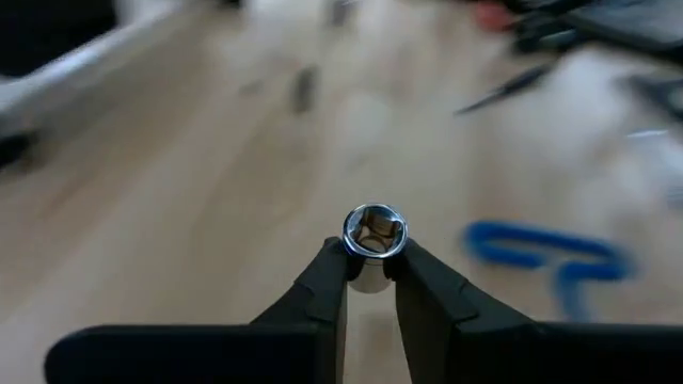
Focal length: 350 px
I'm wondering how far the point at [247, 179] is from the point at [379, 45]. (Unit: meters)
about 0.228 m
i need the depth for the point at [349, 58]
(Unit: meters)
about 0.319 m
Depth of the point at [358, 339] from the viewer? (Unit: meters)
about 0.151 m
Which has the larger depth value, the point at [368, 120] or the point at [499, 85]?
the point at [499, 85]
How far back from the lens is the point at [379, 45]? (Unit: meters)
about 0.350 m
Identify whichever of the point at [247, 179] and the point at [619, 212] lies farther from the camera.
the point at [619, 212]
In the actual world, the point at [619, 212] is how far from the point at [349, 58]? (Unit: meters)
about 0.251 m
